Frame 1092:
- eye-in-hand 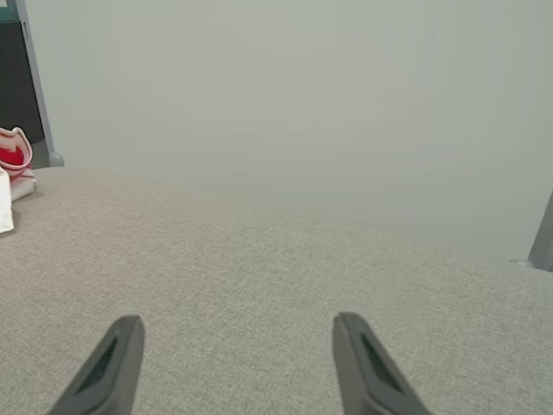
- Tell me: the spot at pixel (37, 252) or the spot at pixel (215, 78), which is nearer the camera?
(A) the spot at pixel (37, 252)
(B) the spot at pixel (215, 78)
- A
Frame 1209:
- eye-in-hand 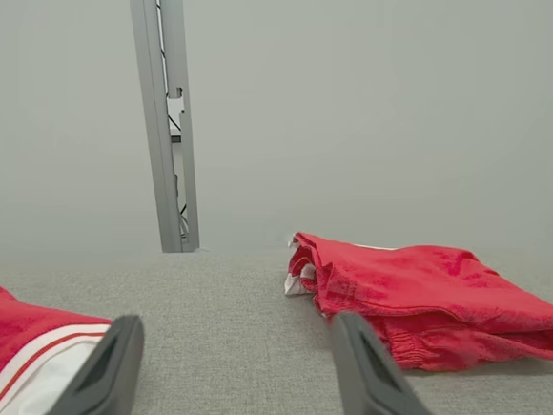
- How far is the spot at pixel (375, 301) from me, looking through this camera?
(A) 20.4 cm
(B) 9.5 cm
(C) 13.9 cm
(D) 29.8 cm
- D
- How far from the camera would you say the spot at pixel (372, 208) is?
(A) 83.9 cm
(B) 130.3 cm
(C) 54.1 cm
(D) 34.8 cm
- A
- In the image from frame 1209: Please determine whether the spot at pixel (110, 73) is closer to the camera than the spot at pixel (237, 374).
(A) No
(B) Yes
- A
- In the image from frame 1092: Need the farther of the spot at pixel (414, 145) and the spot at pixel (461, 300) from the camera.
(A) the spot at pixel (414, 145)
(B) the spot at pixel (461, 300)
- A
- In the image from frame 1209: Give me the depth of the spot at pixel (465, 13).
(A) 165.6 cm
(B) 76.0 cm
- B
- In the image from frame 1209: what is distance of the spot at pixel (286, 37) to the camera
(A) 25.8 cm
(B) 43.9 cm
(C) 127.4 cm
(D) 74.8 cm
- D
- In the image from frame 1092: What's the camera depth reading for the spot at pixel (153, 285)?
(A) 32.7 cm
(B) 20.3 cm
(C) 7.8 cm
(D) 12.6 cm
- A
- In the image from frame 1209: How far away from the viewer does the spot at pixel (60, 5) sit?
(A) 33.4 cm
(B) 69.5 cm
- B
